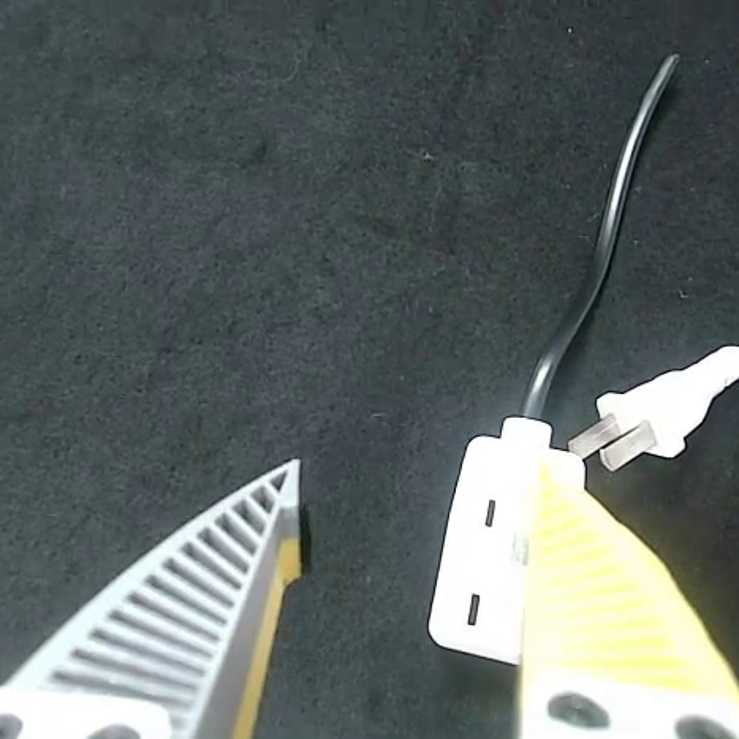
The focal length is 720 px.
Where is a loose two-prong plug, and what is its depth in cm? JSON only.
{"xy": [662, 412], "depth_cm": 17.2}
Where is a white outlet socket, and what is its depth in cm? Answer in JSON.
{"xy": [488, 540], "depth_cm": 16.0}
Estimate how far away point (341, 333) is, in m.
0.199
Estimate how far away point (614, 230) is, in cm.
20.5
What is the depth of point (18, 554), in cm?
18.2
